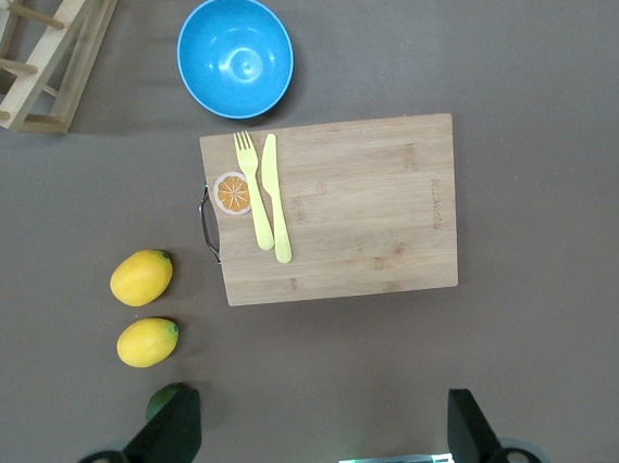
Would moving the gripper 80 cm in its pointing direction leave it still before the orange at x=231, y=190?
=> no
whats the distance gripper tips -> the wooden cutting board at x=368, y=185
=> 16.6 in
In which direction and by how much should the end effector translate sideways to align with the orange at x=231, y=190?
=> 5.9 in left
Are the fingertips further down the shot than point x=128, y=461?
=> no
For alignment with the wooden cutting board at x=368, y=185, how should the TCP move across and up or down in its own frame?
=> 1.2 in right, 3.9 in up
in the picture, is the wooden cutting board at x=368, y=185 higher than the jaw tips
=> yes
